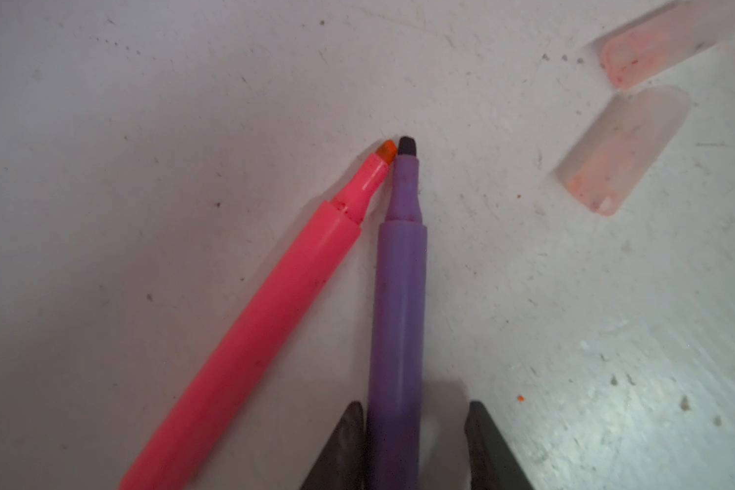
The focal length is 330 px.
As the camera sees it, are both 'the gripper isn't left of the pink pen at x=255, y=340' and 'the pink pen at x=255, y=340 isn't right of the gripper' true?
A. no
B. yes
B
If x-coordinates increased from the right edge toward the left edge, would the purple pen at x=399, y=279 have a lower x-coordinate than the pink pen at x=255, y=340?
A. no
B. yes
B
